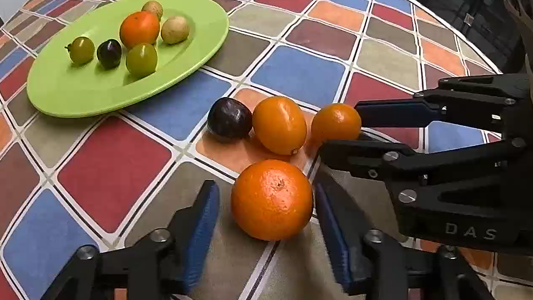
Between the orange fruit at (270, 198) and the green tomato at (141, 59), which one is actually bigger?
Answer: orange fruit
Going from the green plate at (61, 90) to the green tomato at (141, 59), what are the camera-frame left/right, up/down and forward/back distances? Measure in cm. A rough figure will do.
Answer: 8 to the right, 2 up, 1 forward
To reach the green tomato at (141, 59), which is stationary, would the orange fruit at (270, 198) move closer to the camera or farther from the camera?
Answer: farther
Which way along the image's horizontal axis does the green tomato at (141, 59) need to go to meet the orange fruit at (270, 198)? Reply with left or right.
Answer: right
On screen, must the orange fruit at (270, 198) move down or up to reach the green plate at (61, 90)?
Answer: up
